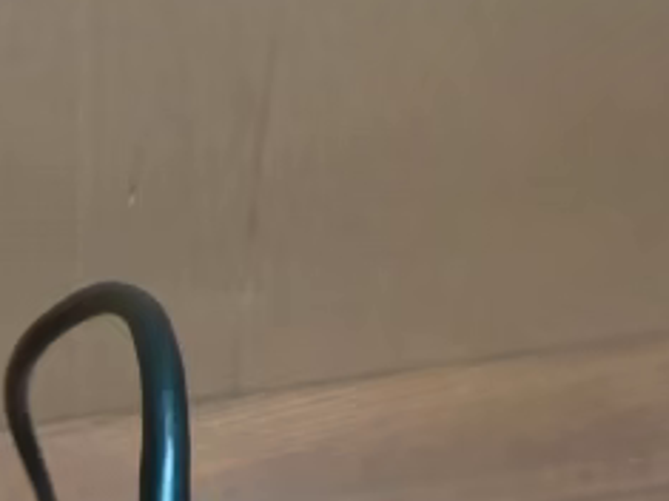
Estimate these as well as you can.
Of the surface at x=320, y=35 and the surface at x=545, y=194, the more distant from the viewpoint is the surface at x=545, y=194.
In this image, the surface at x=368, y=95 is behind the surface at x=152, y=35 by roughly 94 mm.
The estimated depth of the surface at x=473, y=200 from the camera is 817 mm.
